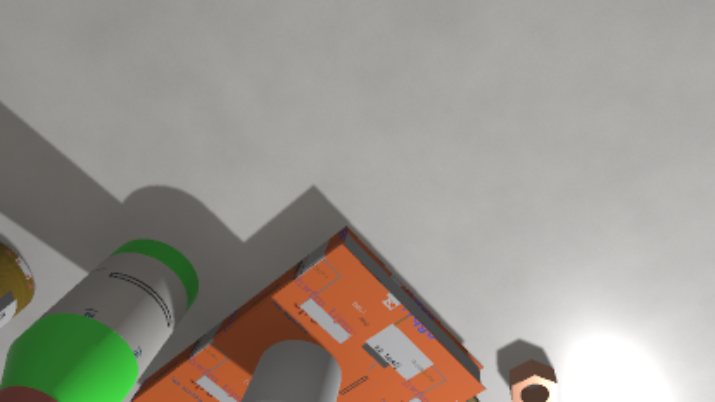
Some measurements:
Query: How far back from the bottle @ 83,352 is the point at 275,264 along the optical axis? In inches, please. Round it. Number only.
Result: 3
Query: I'm checking: the book @ 368,349 further than 4.8 inches from the camera?
Result: Yes
Query: Guess how far the point at 686,154 is from the lens. In inches, please. Round it. Number only.
Result: 9
Query: I need to know if the nut @ 537,394 is closer than 7.5 inches to the camera.
Result: No
